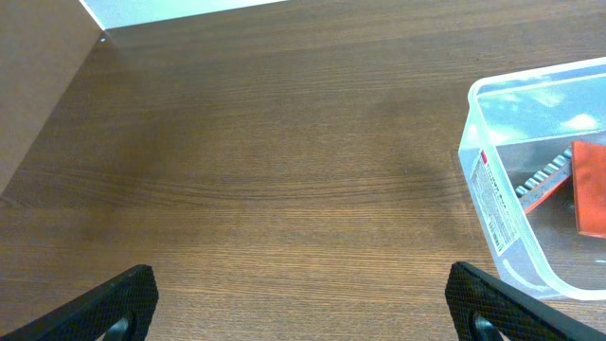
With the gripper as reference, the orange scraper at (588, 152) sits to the right.
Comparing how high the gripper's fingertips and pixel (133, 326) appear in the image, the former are higher.
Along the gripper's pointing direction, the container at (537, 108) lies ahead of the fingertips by 8.8 inches.
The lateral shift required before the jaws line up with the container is 9.0 inches right.
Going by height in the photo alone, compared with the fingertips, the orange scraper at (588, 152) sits higher.
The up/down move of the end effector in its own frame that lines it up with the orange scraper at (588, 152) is 1.6 inches down.
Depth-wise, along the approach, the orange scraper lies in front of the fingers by 8.0 inches.
